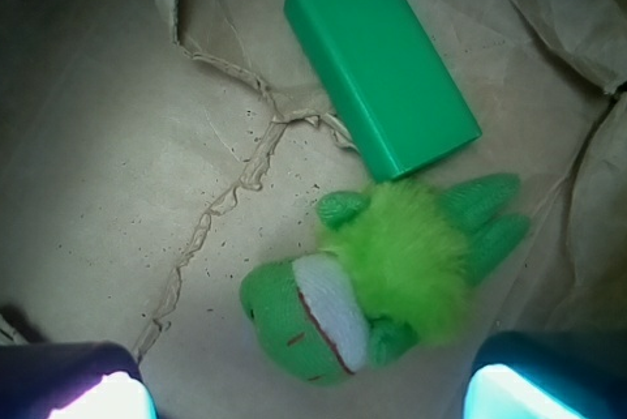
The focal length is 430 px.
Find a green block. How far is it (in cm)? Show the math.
Location: (395, 94)
Edges: (327, 90), (426, 35)
Apparent size = √((426 − 327)² + (90 − 35)²) = 113 px
Physical size ≈ 2.9 cm
Distance = focal length × physical size ÷ apparent size = 430 × 2.9 ÷ 113 = 11.0 cm
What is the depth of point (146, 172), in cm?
12.8
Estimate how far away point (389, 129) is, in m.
0.109
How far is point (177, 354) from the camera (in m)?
0.128
